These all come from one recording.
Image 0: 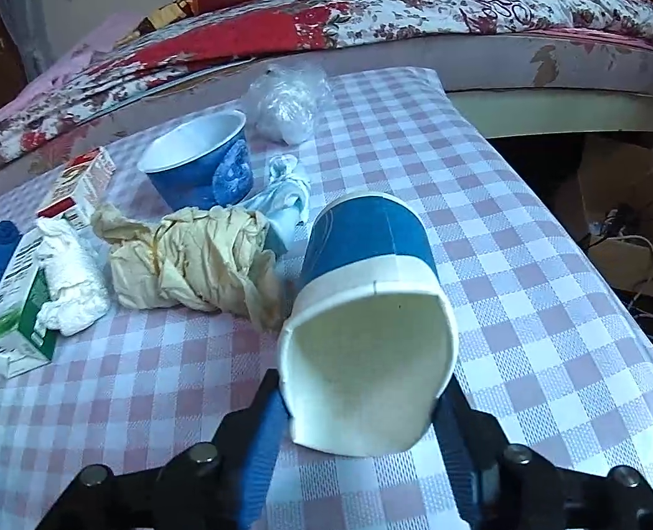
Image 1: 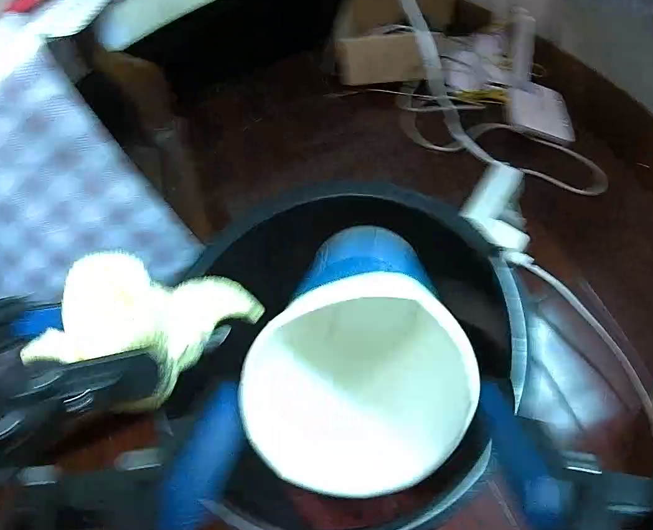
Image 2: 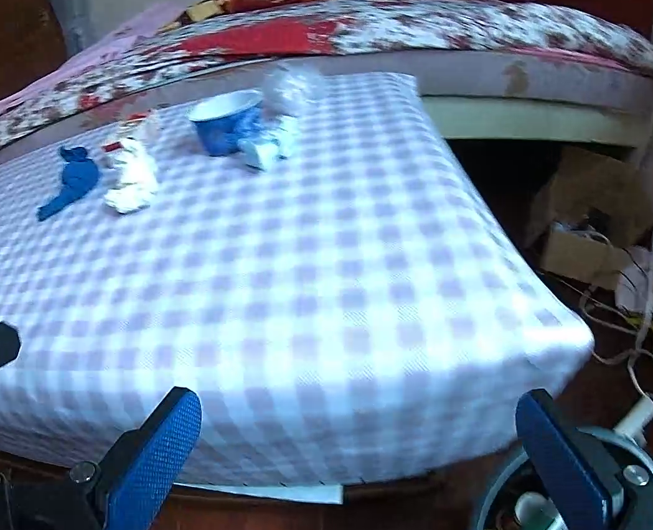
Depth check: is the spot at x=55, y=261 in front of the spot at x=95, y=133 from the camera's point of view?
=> yes
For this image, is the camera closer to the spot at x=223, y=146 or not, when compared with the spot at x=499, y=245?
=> no
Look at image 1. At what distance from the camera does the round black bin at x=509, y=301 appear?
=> 198 mm
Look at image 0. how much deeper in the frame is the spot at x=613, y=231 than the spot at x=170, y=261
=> 501 mm
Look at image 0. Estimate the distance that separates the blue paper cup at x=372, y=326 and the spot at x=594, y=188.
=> 913 mm
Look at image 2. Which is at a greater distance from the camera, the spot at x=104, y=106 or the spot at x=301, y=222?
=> the spot at x=104, y=106
